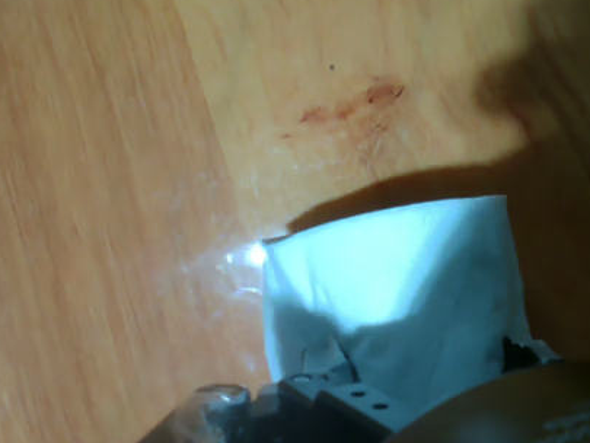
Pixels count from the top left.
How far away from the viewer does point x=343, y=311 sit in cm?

21.0 cm from the camera.

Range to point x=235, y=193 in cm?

Maybe 31.9 cm.

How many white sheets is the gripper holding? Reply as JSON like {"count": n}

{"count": 1}

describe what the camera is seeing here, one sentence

A gripper is holding a white sheet, maybe paper or cloth, over a wood-grain surface with a reddish-brown smear and some shiny wet-looking spots on it.

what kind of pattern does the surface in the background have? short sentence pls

It has a light brown wood-grain pattern.

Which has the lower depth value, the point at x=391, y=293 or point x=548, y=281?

The point at x=391, y=293 is the nearer one.

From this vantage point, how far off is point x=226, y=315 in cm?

Estimated at 32.2 cm.

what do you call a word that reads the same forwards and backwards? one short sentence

It's called a palindrome.

